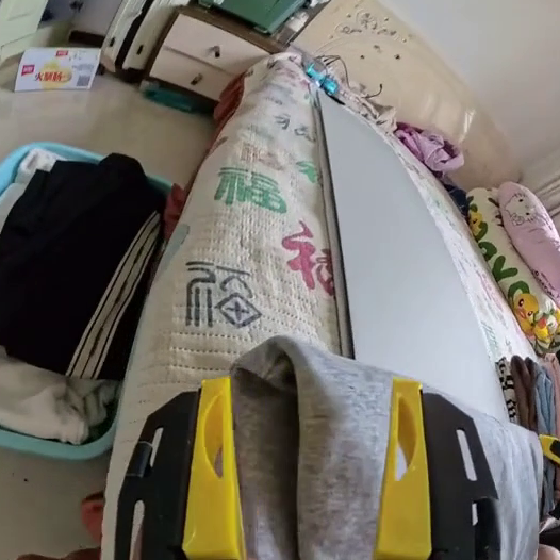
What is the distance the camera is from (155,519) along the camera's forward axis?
5.5cm

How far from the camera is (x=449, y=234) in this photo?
0.970 m

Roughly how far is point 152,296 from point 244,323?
0.306 ft

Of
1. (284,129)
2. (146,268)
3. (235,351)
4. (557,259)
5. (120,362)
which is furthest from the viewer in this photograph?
(557,259)

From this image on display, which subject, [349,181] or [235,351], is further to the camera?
[349,181]

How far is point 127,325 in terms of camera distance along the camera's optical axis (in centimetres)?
40.8

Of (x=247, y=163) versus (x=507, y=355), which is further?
(x=507, y=355)

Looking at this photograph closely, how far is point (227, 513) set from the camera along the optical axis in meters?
0.056

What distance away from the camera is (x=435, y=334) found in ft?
1.266

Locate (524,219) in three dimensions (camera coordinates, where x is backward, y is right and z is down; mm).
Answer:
(-1287, 1262, -419)

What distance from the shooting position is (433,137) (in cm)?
174.2

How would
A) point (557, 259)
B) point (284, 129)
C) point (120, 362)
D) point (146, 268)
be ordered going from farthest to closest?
point (557, 259) → point (284, 129) → point (146, 268) → point (120, 362)

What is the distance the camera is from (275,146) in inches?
20.88

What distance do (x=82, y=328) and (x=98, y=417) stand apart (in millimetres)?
132

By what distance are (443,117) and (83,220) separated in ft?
7.154

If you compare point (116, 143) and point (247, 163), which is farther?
point (116, 143)

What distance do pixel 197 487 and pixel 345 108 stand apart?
145.3cm

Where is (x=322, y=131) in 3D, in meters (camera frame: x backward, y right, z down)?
(-0.716, 0.093, -0.373)

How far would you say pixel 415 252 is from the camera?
0.546 meters

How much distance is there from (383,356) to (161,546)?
26.6cm

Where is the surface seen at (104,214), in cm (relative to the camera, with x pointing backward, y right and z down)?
(-43.7, -27.1, -11.7)

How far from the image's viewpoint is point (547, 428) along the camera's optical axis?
1.396 feet

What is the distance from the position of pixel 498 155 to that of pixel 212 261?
254.0 cm
